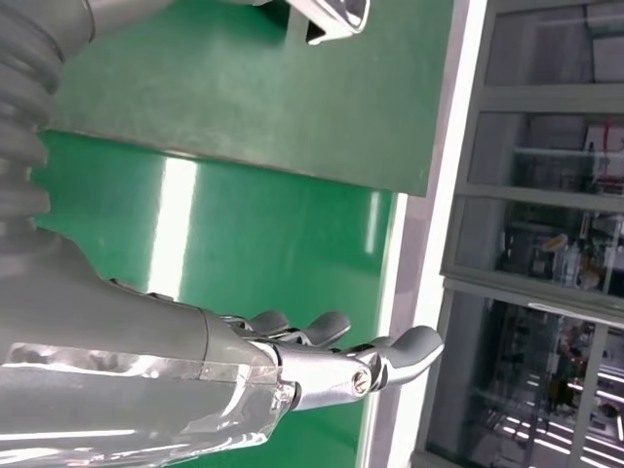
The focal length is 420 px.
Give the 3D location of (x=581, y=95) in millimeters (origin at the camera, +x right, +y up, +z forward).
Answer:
(1494, 771, 2249)

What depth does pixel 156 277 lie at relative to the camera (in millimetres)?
375

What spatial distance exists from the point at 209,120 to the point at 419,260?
2183 mm

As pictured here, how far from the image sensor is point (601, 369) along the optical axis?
2171 millimetres

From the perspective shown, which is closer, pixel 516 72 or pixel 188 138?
pixel 188 138

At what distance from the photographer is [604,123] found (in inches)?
88.18

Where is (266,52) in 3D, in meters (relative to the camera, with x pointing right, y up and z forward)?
(-0.042, 0.171, 0.396)

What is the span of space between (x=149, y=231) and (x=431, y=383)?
8.011 ft

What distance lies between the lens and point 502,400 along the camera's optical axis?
247.3 cm

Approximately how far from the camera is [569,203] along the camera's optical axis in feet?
7.44

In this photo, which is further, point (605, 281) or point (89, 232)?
point (605, 281)

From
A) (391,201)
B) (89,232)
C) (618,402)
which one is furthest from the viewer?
(618,402)

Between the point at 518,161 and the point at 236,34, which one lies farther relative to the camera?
the point at 518,161

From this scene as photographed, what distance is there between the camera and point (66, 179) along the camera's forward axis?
11.91 inches

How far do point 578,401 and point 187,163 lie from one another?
2635 millimetres

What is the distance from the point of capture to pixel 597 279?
7.363ft

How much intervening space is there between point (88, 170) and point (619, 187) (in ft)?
8.63

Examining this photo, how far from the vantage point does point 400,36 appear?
57.2 centimetres

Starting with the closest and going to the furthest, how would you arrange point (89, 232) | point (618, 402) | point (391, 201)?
point (89, 232), point (391, 201), point (618, 402)

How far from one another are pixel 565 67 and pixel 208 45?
105.89 inches

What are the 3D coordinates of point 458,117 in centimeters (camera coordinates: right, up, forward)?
(84.8, 67.3, 238.7)

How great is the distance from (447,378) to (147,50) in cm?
259.2

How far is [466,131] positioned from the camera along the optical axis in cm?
252.7
